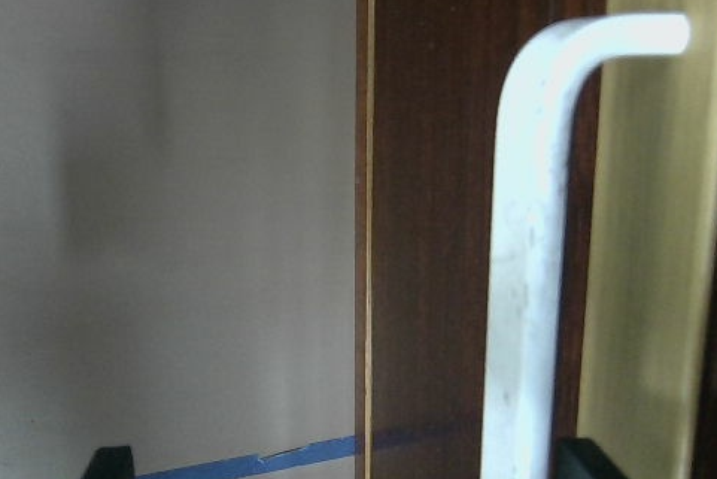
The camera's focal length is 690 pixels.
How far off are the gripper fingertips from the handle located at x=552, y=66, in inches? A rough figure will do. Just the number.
4
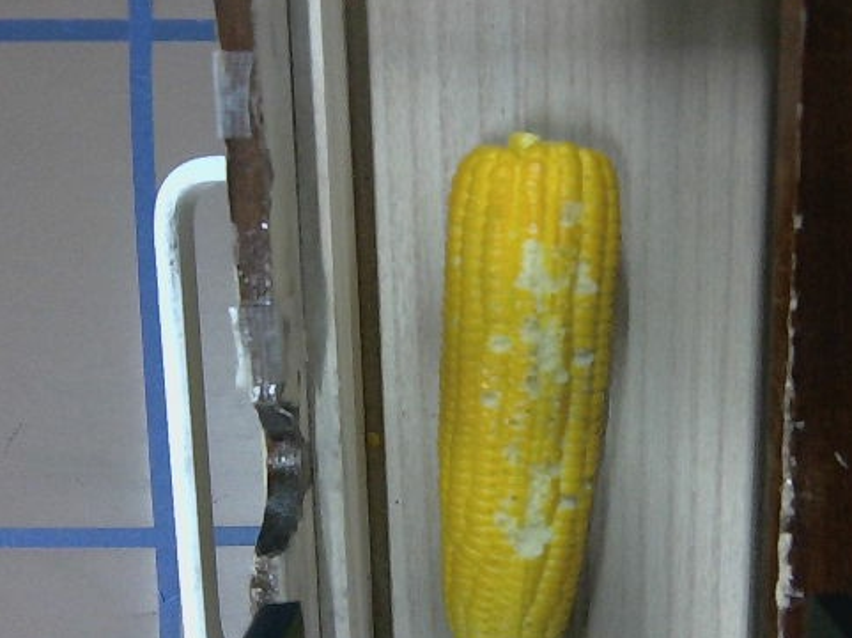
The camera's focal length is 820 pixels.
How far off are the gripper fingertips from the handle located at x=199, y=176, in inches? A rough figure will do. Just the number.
6
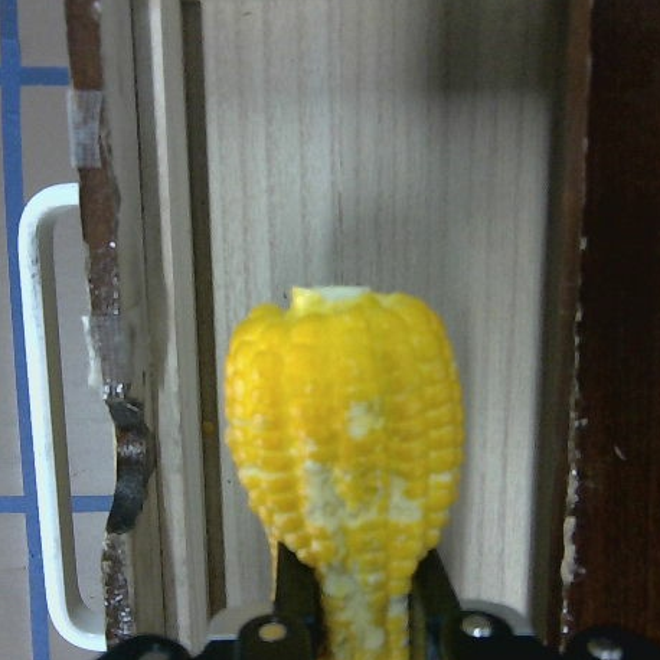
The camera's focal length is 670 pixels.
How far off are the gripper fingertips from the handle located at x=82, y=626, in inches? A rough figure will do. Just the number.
5
